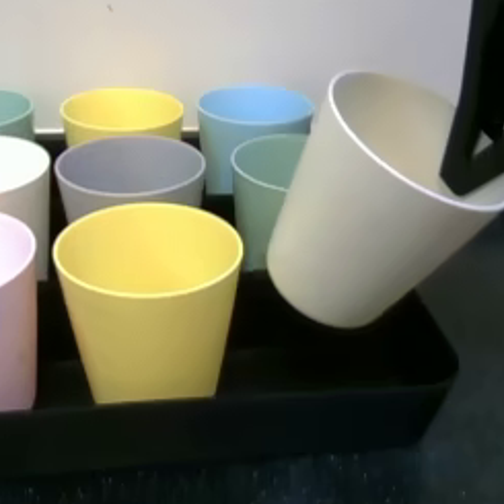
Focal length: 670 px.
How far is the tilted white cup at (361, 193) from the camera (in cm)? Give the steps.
Physical span ≈ 6.2 cm
Opposite edges: (311, 134), (430, 273)
Span in pixels = √((430 − 311)² + (273 − 134)²) = 183 px
Depth = focal length × physical span / span in pixels = 670 × 6.2 / 183 = 22.7 cm
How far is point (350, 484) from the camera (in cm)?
28.1
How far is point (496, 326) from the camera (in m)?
0.38
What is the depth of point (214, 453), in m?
0.28
